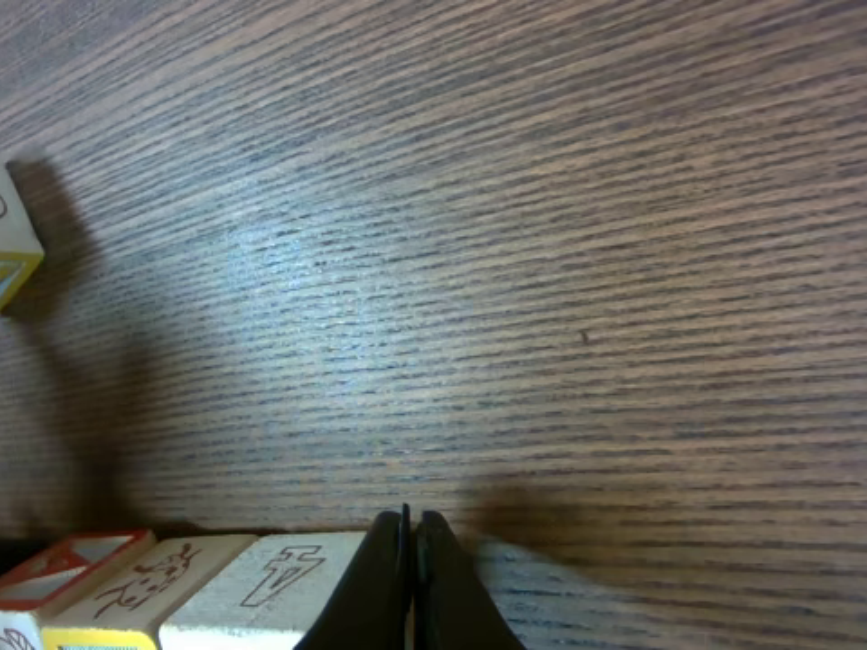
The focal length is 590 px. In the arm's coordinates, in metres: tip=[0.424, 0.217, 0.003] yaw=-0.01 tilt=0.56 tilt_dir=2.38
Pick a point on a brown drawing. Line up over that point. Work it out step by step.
Brown drawing: at (297, 560)
Where the gripper would land: (440, 510)
Offset right in the picture ≈ -0.023 m
Offset up in the picture ≈ -0.009 m
Picture right, in the arm's axes = (cos(yaw), sin(yaw)) = (cos(-0.01), sin(-0.01)) = (1.000, -0.010)
Picture up, in the arm's axes = (-sin(yaw), cos(yaw)) = (0.010, 1.000)
Move = offset right × picture right + offset up × picture up = -0.023 × (1.000, -0.010) + (-0.009) × (0.010, 1.000) = (-0.023, -0.009) m
Goal = tip + move = (0.424, 0.217) + (-0.023, -0.009) = (0.401, 0.208) m
Length of the move = √((-0.023)² + (-0.009)²) = 0.025 m
Already lined up (within 0.02 m)? 0.025 ≥ 0.02, so no
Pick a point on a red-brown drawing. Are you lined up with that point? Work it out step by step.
Red-brown drawing: at (156, 576)
Where the gripper would land: (440, 510)
Offset right in the picture ≈ -0.054 m
Offset up in the picture ≈ -0.018 m
Picture right, in the arm's axes = (cos(yaw), sin(yaw)) = (cos(-0.01), sin(-0.01)) = (1.000, -0.010)
Picture up, in the arm's axes = (-sin(yaw), cos(yaw)) = (0.010, 1.000)
Move = offset right × picture right + offset up × picture up = -0.054 × (1.000, -0.010) + (-0.018) × (0.010, 1.000) = (-0.054, -0.017) m
Goal = tip + move = (0.424, 0.217) + (-0.054, -0.017) = (0.370, 0.200) m
Length of the move = √((-0.054)² + (-0.017)²) = 0.057 m
Lined up (within 0.02 m)? 0.057 ≥ 0.02, so no
